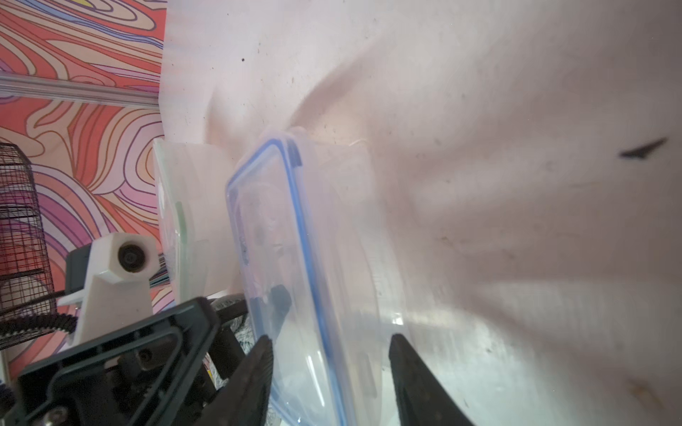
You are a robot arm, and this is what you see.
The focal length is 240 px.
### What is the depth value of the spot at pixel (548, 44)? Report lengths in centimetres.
It's about 7.3 cm away.

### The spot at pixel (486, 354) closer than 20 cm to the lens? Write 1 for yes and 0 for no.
1

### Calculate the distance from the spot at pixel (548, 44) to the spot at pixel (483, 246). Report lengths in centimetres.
It's about 6.5 cm.

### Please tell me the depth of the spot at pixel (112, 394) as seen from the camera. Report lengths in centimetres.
Around 11.1 cm.

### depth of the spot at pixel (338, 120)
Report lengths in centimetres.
I'd say 14.5 cm.

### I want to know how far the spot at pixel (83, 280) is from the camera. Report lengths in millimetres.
Estimated at 163 mm.

